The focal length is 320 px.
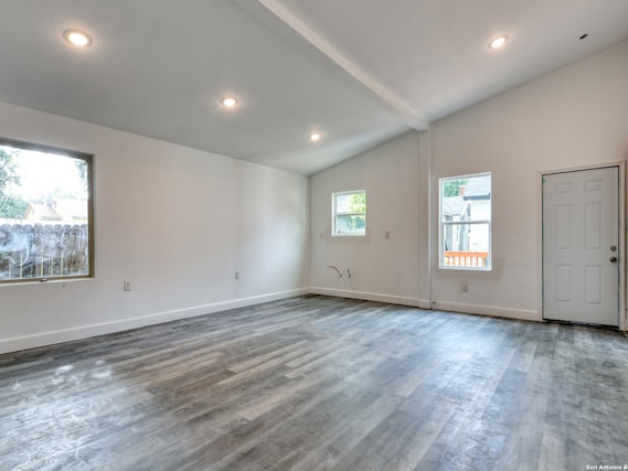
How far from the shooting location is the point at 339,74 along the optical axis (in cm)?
338

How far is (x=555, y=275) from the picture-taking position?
168 inches

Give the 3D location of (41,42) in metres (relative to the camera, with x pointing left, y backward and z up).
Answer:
(2.09, -2.60, 1.49)

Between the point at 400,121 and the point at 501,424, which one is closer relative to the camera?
the point at 501,424

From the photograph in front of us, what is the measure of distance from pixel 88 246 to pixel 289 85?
3026 millimetres

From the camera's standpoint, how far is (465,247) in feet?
16.5

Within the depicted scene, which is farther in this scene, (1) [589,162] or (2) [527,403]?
(1) [589,162]

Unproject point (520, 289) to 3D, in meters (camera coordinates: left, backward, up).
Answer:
(-2.94, -4.49, -0.77)

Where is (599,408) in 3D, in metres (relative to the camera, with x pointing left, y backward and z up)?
(-1.89, -2.06, -1.14)

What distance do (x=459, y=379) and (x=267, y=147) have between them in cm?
411

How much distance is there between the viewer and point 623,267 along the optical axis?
3.81m

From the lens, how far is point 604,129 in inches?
156

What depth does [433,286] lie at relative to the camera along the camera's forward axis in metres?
5.20

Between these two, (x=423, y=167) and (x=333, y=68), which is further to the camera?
(x=423, y=167)

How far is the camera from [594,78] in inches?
158

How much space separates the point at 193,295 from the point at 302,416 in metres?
3.33

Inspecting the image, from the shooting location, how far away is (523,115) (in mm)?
4474

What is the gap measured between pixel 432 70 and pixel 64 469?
450 cm

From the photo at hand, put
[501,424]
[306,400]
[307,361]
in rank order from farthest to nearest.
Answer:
[307,361], [306,400], [501,424]

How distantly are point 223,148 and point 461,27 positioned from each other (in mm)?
3494

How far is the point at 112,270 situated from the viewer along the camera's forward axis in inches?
161

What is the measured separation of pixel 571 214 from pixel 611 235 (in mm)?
497

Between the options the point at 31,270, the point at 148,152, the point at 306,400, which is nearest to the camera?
the point at 306,400
